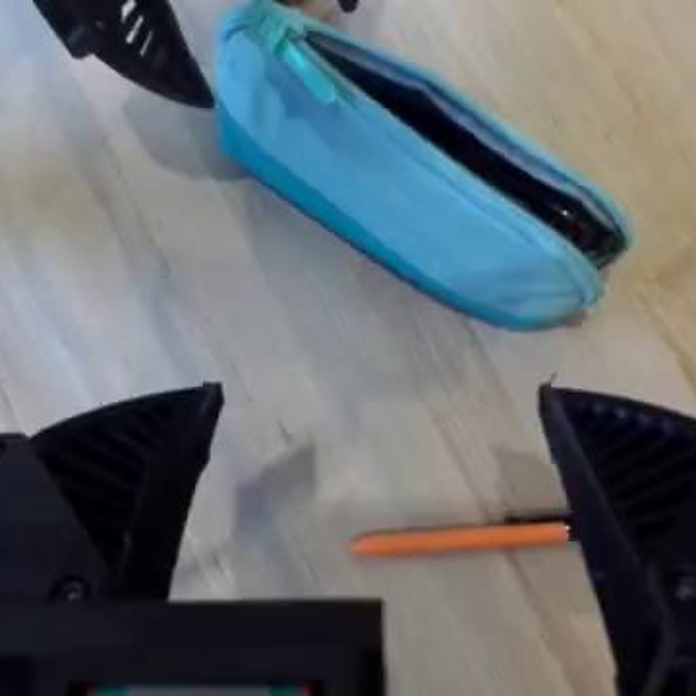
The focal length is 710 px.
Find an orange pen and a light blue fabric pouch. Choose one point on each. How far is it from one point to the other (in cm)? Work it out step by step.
Orange pen: at (544, 530), depth ≈ 37.2 cm
Light blue fabric pouch: at (354, 134), depth ≈ 33.6 cm
Difference across the image ≈ 22.2 cm
Depth difference = 37.2 - 33.6 = 3.6 cm
Total distance = sqrt(difference across the image^2 + depth difference^2) = sqrt(22.2^2 + 3.6^2) = 22.5 cm
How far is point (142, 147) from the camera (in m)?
0.414
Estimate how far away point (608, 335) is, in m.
0.398
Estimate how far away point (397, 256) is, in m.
0.378
